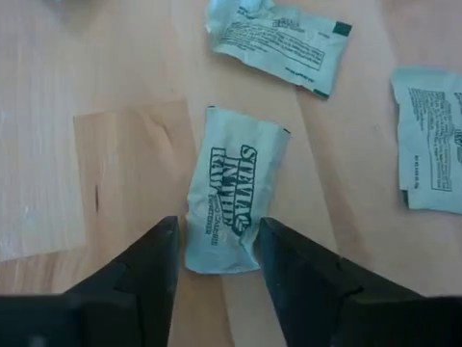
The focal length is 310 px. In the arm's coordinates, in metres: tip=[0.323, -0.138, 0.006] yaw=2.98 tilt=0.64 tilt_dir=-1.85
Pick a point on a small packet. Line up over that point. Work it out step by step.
Small packet: at (442, 146)
Where the gripper would land: (220, 230)
Gap right in the image ≈ 0.087 m
Gap up in the image ≈ 0.033 m
Image right, in the arm's axes = (cos(yaw), sin(yaw)) = (cos(2.98), sin(2.98)) = (-0.987, 0.161)
Image up, in the arm's axes = (-sin(yaw), cos(yaw)) = (-0.161, -0.987)
Move = gap right × image right + gap up × image up = 0.087 × (-0.987, 0.161) + 0.033 × (-0.161, -0.987) = (-0.091, -0.019) m
Target = tip + move = (0.323, -0.138) + (-0.091, -0.019) = (0.232, -0.157) m
Distance to move = √((-0.091)² + (-0.019)²) = 0.093 m
Lined up before the move (within 0.02 m)? 0.093 ≥ 0.02, so no
